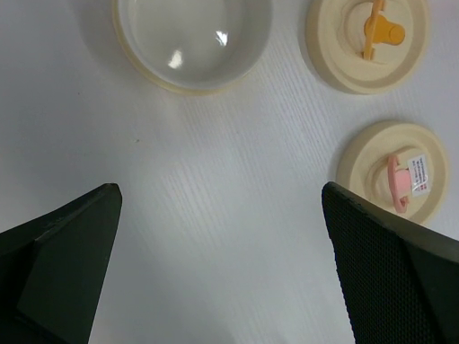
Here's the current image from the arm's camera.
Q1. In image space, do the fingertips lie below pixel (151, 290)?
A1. No

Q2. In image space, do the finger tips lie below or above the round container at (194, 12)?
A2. Below

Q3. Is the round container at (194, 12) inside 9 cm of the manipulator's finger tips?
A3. No

